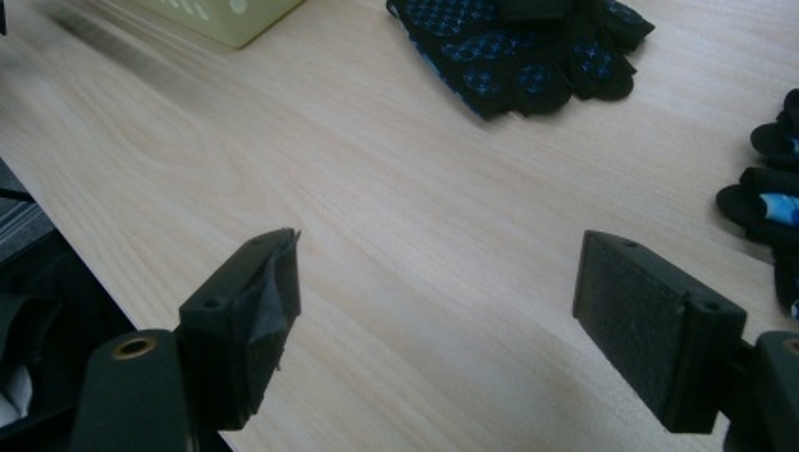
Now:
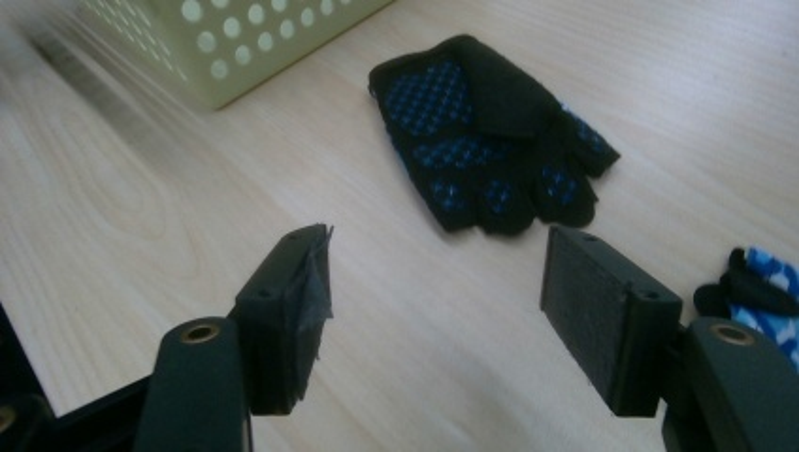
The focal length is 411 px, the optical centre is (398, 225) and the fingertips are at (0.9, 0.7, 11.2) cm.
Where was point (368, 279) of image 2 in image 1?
[414, 172]
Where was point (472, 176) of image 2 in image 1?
[503, 64]
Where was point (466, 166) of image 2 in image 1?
[495, 57]
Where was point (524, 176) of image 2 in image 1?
[556, 55]
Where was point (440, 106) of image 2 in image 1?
[461, 8]
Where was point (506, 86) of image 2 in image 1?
out of view
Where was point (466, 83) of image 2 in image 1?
out of view
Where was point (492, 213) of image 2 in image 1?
[528, 94]
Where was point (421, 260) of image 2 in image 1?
[461, 149]
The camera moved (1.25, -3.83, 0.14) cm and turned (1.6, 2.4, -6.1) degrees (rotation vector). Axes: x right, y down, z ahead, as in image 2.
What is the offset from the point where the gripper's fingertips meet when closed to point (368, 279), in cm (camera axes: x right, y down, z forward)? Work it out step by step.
Match in image 1: (414, 172)
Lens distortion: small
Corrected for the turn = (414, 172) rotated by (-1.6, -2.4, 6.1) degrees = (402, 185)
Shift in y = 185 - 279 = -94 px
Pixels from centre = 185 - 225 = -40 px
Depth = (focal length * move down - pixels from centre * move ahead) / shift = (411 * (-3.83) - (-40) * 0.14) / (-94) = (-1574.13 - (-5.6)) / (-94) = -1568.53 / (-94) = 16.7 cm
Right of the camera = (x - centre x) * depth / focal length = (368 - 398) * 16.7 / 411 = -1.2 cm
Down from the camera = (y - centre y) * depth / focal length = (279 - 225) * 16.7 / 411 = 2.2 cm
From the fingertips = (right, down, depth) - fingertips = (-1.2, 2.2, 16.7) - (0.9, 0.7, 11.2) = (-2.1, 1.5, 5.5) cm
Is that point where the fingertips would close? no
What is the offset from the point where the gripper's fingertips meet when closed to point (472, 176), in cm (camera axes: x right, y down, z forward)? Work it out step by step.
Match in image 1: (503, 64)
Lens distortion: small
Corrected for the turn = (503, 64) rotated by (-1.6, -2.4, 6.1) degrees = (499, 90)
Shift in y = 90 - 176 = -86 px
Pixels from centre = 90 - 225 = -135 px
Depth = (focal length * move down - pixels from centre * move ahead) / shift = (411 * (-3.83) - (-135) * 0.14) / (-86) = (-1574.13 - (-18.9)) / (-86) = -1555.23 / (-86) = 18.1 cm
Right of the camera = (x - centre x) * depth / focal length = (472 - 398) * 18.1 / 411 = 3.3 cm
Down from the camera = (y - centre y) * depth / focal length = (176 - 225) * 18.1 / 411 = -2.2 cm
From the fingertips = (right, down, depth) - fingertips = (3.3, -2.2, 18.1) - (0.9, 0.7, 11.2) = (2.4, -2.9, 6.9) cm
Is that point where the fingertips would close? no
